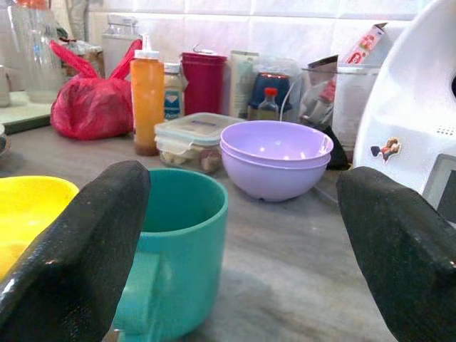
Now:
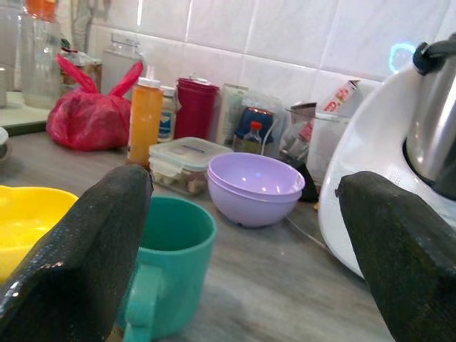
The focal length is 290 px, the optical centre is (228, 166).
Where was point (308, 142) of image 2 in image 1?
[331, 103]
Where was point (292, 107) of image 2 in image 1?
[310, 65]
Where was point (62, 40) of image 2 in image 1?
[58, 30]
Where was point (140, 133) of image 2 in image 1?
[144, 112]
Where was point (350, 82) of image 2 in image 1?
[375, 26]
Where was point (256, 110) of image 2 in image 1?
[269, 76]
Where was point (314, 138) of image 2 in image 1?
[339, 97]
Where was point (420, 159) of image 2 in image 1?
out of view
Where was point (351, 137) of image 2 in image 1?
[385, 84]
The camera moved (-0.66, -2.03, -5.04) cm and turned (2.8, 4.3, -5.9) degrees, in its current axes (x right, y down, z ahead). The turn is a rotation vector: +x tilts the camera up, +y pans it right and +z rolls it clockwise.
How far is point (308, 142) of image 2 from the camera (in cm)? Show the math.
Same point in image 1: (331, 103)
Lens distortion: small
Corrected for the turn = (331, 103) rotated by (-2.8, -4.3, 5.9) degrees = (311, 128)
Shift in y = 128 − 142 = -14 px
Pixels from centre = 128 − 166 = -38 px
Depth = (focal length × move down − pixels from centre × move ahead) ÷ shift = (290 × (-2.03) − (-38) × (-5.04)) ÷ (-14) = (-588.7 − 191.52) ÷ (-14) = -780.22 ÷ (-14) = 55.7 cm
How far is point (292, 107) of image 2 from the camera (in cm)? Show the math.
Same point in image 1: (310, 65)
Lens distortion: small
Corrected for the turn = (310, 65) rotated by (-2.8, -4.3, 5.9) degrees = (295, 90)
Shift in y = 90 − 107 = -17 px
Pixels from centre = 90 − 166 = -76 px
Depth = (focal length × move down − pixels from centre × move ahead) ÷ shift = (290 × (-2.03) − (-76) × (-5.04)) ÷ (-17) = (-588.7 − 383.04) ÷ (-17) = -971.74 ÷ (-17) = 57.2 cm
